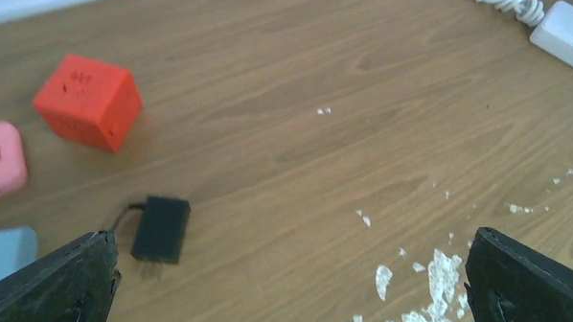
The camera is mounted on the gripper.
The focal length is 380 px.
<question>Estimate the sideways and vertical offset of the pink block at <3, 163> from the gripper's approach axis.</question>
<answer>It's 0.244 metres to the left and 0.100 metres down in the gripper's frame.</answer>
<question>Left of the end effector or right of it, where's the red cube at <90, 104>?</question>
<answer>Looks like left.</answer>
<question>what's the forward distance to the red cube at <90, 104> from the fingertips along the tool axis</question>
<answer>0.214 metres or so.</answer>
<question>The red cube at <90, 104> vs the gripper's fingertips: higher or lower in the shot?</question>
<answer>The red cube at <90, 104> is higher in the shot.</answer>
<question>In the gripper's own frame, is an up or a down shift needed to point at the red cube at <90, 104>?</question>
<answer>In the gripper frame, pointing straight at the red cube at <90, 104> requires the gripper to move down.</answer>
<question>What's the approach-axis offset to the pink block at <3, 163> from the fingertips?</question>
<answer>Around 0.201 metres forward.</answer>
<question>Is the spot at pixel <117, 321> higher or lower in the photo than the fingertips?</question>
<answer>In the photo, the spot at pixel <117, 321> appears lower than the fingertips.</answer>
